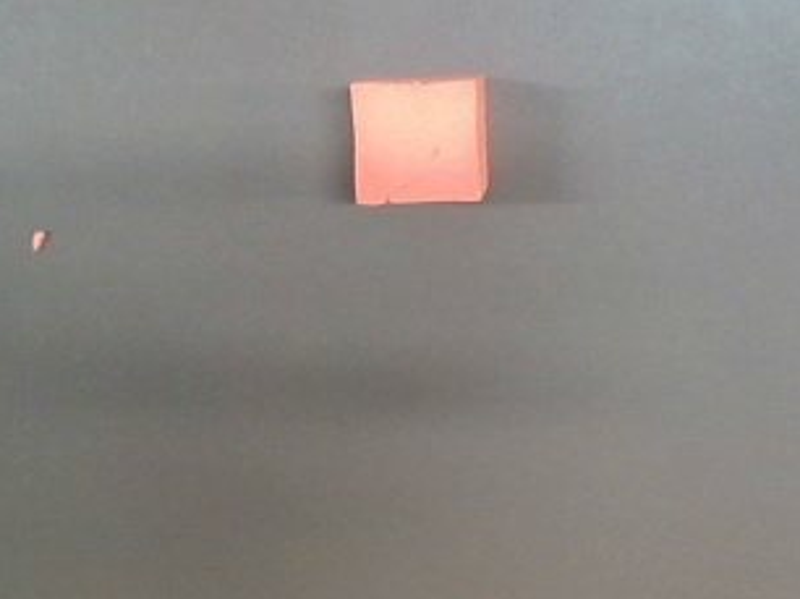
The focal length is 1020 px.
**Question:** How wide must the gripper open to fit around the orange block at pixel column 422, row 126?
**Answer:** around 6.6 centimeters

